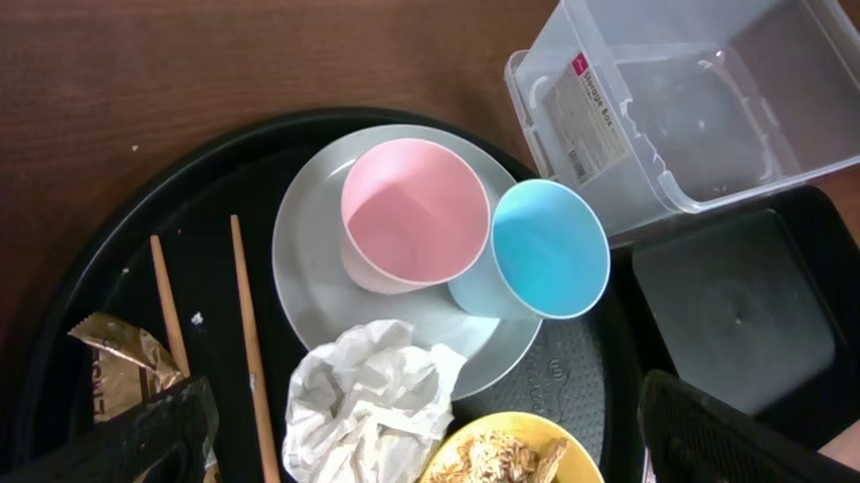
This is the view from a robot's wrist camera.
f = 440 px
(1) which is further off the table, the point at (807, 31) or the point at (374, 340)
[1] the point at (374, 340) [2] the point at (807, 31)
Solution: 2
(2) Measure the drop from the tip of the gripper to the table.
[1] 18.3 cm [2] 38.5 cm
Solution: 1
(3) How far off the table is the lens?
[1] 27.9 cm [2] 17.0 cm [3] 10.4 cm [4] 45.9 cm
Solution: 1
